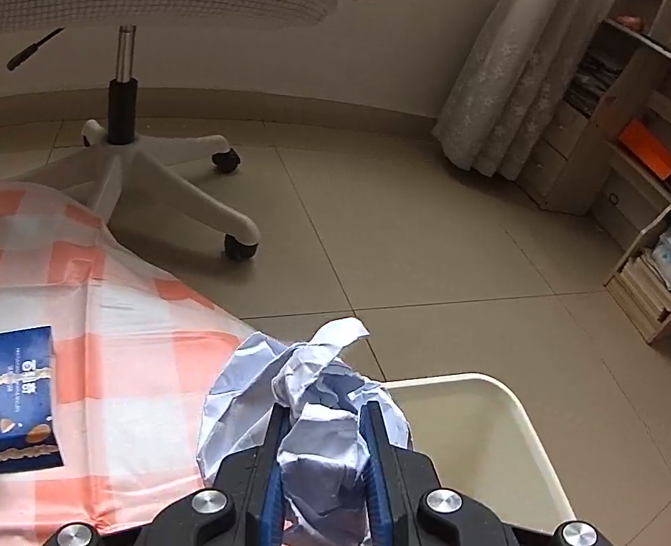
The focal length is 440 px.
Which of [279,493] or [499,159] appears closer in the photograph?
[279,493]

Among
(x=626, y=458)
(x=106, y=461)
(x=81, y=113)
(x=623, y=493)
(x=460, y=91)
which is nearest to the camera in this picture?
(x=106, y=461)

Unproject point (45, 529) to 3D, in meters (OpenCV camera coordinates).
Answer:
(-0.177, 0.151, 0.192)

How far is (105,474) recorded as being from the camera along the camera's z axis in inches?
9.19

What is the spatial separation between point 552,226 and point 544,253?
0.218 metres

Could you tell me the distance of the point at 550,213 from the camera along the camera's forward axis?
144.7 cm

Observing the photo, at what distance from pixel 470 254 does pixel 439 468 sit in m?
0.705

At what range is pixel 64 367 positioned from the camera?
0.276 meters

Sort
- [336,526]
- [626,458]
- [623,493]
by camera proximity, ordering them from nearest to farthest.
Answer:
[336,526]
[623,493]
[626,458]

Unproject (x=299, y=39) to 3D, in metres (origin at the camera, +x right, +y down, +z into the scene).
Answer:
(-0.101, -0.682, 1.160)

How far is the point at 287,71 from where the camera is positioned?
1.224m

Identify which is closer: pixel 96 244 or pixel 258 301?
pixel 96 244

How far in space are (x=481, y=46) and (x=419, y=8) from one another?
0.224 m

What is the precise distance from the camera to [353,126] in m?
1.411

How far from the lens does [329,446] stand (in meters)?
0.096

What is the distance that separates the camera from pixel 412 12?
3.911ft

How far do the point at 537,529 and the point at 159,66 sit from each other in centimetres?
129.0

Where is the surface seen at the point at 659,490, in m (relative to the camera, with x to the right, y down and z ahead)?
(0.695, 0.440, 0.664)

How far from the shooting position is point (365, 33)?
1204mm

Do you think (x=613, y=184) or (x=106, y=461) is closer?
(x=106, y=461)

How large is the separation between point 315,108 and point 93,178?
807mm

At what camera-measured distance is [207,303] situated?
1.319ft
